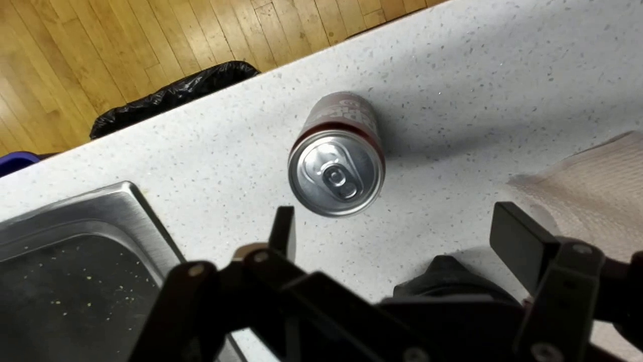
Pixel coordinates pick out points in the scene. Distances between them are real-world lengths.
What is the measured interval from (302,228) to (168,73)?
1.034 metres

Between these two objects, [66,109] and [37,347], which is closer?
[37,347]

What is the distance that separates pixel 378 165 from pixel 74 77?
4.456 feet

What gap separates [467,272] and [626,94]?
0.182m

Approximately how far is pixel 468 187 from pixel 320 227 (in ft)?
0.435

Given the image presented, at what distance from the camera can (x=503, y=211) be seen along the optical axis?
149 millimetres

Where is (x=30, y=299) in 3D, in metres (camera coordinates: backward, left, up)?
(-0.414, 0.330, -0.132)

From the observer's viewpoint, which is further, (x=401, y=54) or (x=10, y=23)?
(x=10, y=23)

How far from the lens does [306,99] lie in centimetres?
29.2

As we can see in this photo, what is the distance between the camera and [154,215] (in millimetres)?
350

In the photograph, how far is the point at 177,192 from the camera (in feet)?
1.106

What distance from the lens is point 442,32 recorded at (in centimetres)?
26.5

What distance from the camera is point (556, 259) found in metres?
0.111

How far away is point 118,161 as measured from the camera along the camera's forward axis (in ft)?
1.085

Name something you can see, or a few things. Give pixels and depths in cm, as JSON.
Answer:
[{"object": "bowl", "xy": [446, 274], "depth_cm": 31.9}]

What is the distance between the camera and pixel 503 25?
0.259 meters

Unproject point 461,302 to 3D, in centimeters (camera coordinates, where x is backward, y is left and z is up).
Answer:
(-9.6, -3.6, -3.2)

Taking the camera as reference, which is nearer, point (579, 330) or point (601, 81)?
point (579, 330)
